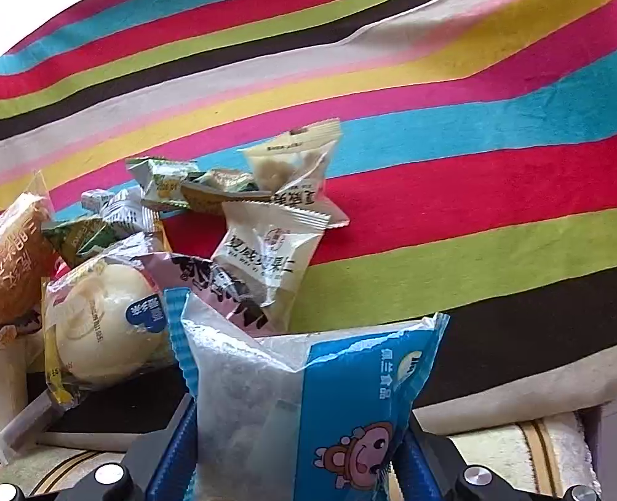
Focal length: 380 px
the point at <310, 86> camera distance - 34 centimeters.
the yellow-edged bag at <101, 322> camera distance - 18 centimeters.
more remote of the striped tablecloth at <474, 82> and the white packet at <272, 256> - The striped tablecloth.
